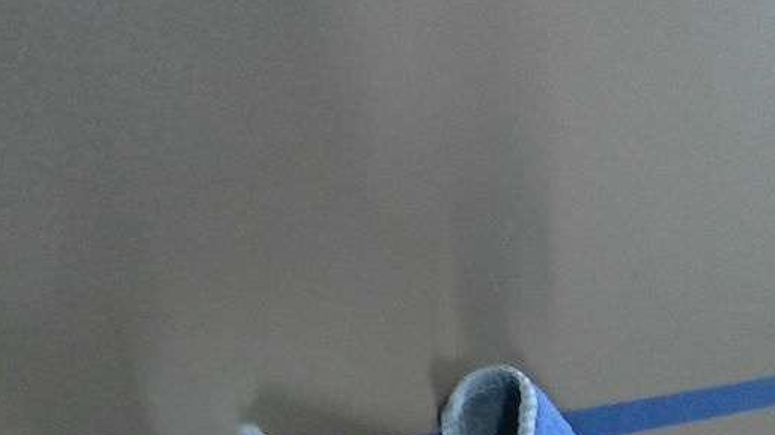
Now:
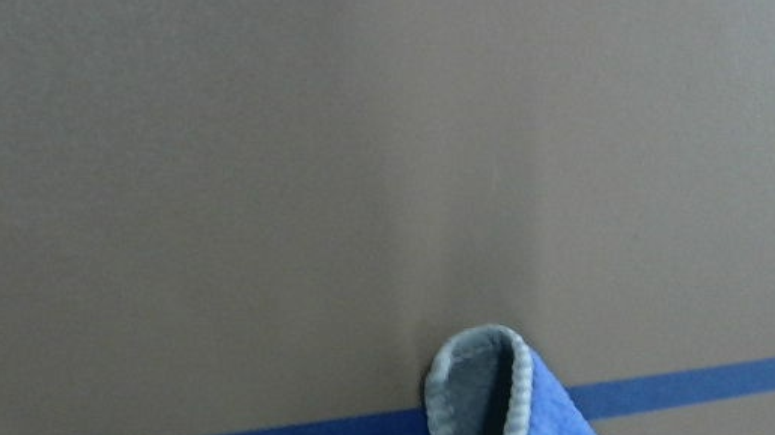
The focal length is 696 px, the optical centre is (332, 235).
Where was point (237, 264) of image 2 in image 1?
[273, 315]
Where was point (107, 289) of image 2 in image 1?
[161, 343]
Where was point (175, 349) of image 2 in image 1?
[221, 393]
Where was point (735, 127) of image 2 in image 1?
[725, 167]
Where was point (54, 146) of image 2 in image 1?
[114, 219]
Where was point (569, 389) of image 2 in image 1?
[572, 415]
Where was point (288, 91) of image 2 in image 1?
[316, 158]
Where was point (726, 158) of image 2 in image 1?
[716, 197]
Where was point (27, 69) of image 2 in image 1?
[89, 153]
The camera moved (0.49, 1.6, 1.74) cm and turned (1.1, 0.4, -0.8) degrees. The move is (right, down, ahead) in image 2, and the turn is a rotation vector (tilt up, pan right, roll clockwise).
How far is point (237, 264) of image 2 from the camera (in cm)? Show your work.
Same point in image 1: (273, 315)
Lens distortion: small
With the camera's turn undone = (273, 315) rotated by (-1.1, -0.4, 0.8) degrees = (267, 328)
Disparity in y = 328 - 264 = 64 px
Pixels from centre = 328 - 235 = 93 px
Depth = (focal length × move down - pixels from centre × move ahead) / disparity = (696 × 1.6 - 93 × 1.74) / 64 = (1113.6 - 161.82) / 64 = 951.78 / 64 = 14.9 cm
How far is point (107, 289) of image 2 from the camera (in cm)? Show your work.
Same point in image 1: (161, 343)
Lens distortion: small
With the camera's turn undone = (161, 343) rotated by (-1.1, -0.4, 0.8) degrees = (154, 354)
Disparity in y = 354 - 289 = 65 px
Pixels from centre = 354 - 235 = 119 px
Depth = (focal length × move down - pixels from centre × move ahead) / disparity = (696 × 1.6 - 119 × 1.74) / 65 = (1113.6 - 207.06) / 65 = 906.54 / 65 = 13.9 cm
